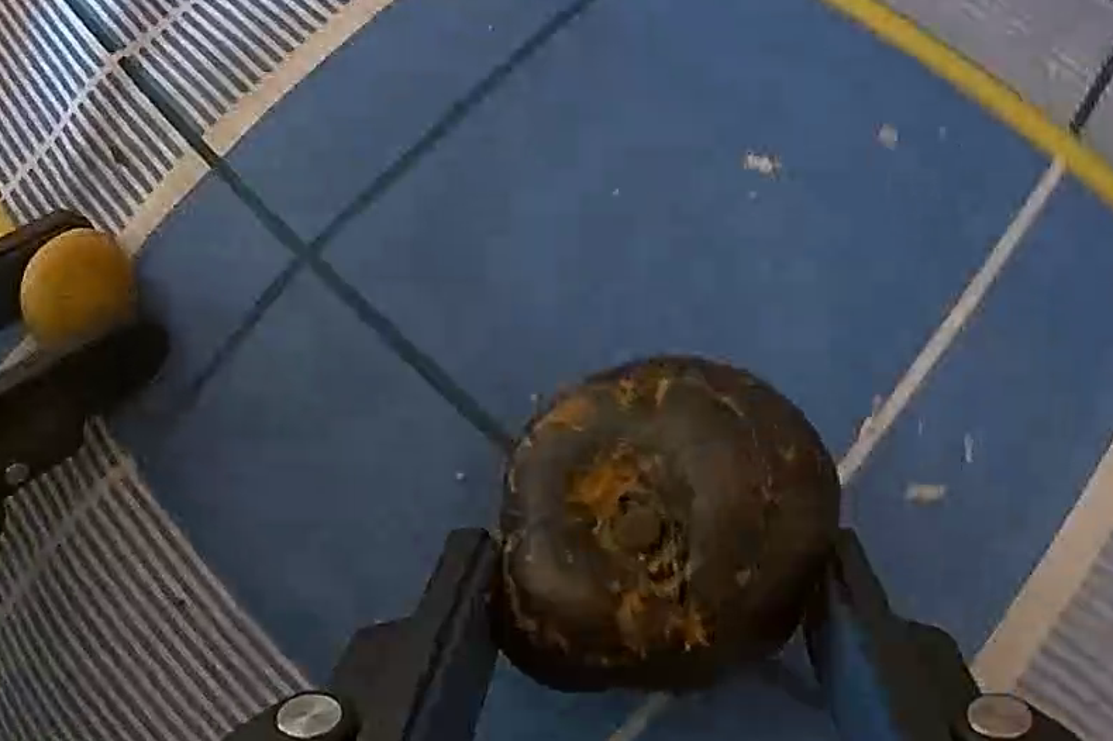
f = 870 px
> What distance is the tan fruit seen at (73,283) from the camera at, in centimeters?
roughly 13.1 cm
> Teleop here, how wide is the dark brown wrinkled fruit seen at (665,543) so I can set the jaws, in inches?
roughly 1.8 in
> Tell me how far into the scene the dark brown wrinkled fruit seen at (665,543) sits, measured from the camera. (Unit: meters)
roughly 0.103 m
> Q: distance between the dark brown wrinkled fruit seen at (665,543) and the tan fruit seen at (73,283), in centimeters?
roughly 11.5 cm
